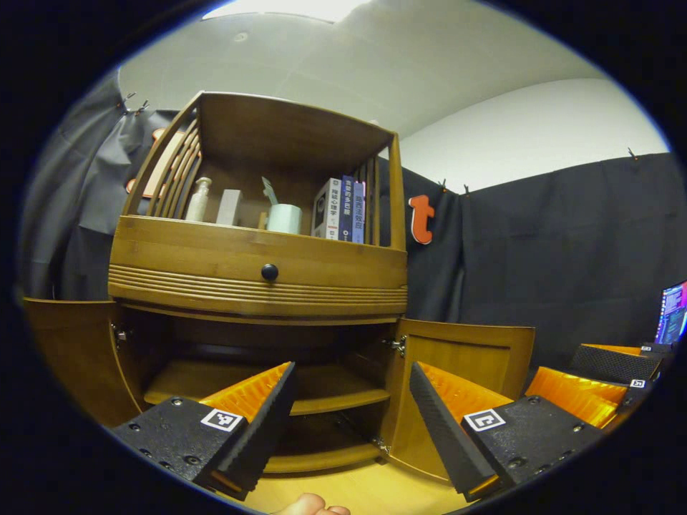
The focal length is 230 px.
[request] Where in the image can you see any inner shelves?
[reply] (327, 403)
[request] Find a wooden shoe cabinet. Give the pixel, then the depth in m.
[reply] (259, 275), 0.33 metres
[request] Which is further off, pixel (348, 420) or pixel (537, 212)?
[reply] The farther one is pixel (537, 212).
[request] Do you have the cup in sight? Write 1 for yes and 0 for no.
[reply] 1
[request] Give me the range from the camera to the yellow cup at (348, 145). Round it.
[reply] The camera can't see the yellow cup from here.
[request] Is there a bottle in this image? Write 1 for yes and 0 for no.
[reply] 1
